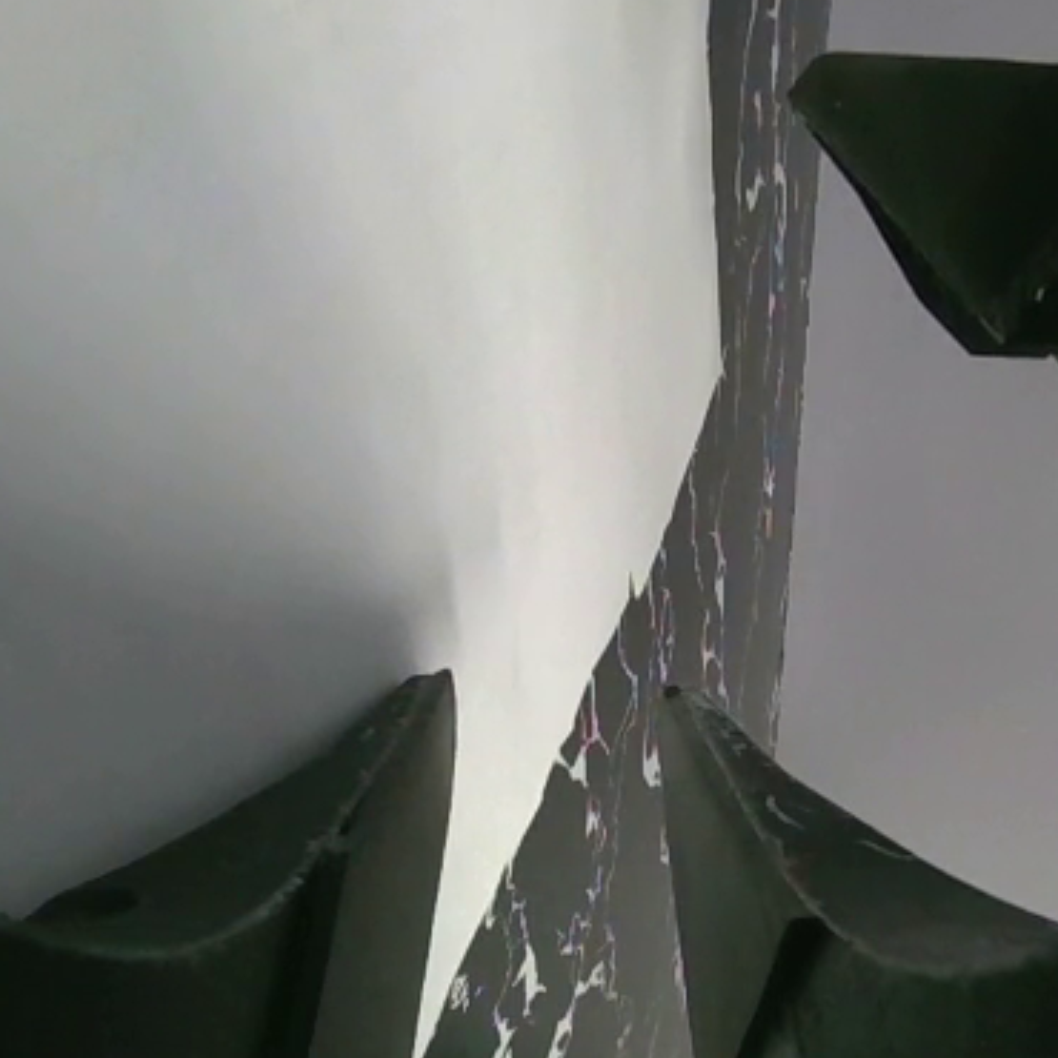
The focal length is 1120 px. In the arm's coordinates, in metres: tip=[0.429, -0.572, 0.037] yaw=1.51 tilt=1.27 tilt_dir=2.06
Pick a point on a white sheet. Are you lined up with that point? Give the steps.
White sheet: pixel (178, 264)
Spot straight below the gripper: (441, 684)
Error right in the picture ~ -0.048 m
Error up in the picture ~ 0.060 m
Picture right, in the arm's axes = (cos(yaw), sin(yaw)) = (cos(1.51), sin(1.51)) = (0.061, 0.998)
Picture up, in the arm's axes = (-sin(yaw), cos(yaw)) = (-0.998, 0.061)
Move = error right * picture right + error up * picture up = -0.048 * (0.061, 0.998) + 0.060 * (-0.998, 0.061) = (-0.063, -0.044) m
New position = tip + move = (0.429, -0.572) + (-0.063, -0.044) = (0.366, -0.616) m
Length of the move = sqrt((-0.063)**2 + (-0.044)**2) = 0.077 m
Lined up (within 0.02 m)? 0.077 >= 0.02, so no
